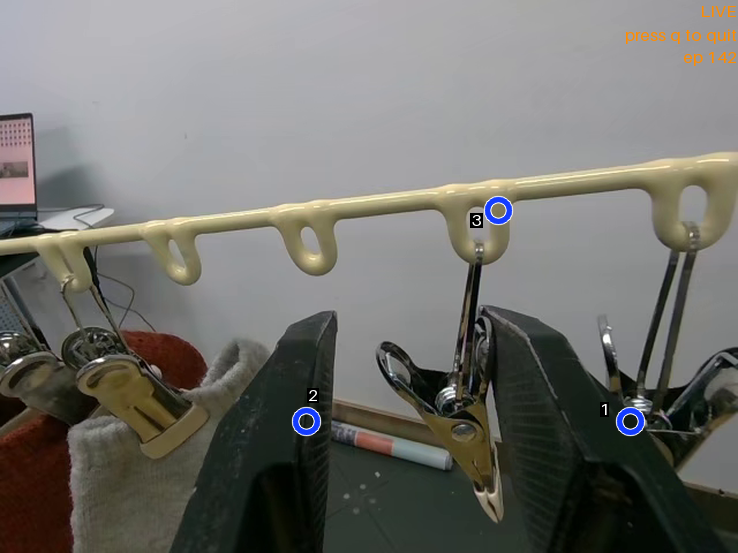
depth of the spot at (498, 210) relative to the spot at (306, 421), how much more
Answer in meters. 0.048 m
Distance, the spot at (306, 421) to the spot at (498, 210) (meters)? 0.074 m
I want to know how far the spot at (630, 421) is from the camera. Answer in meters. 0.064 m
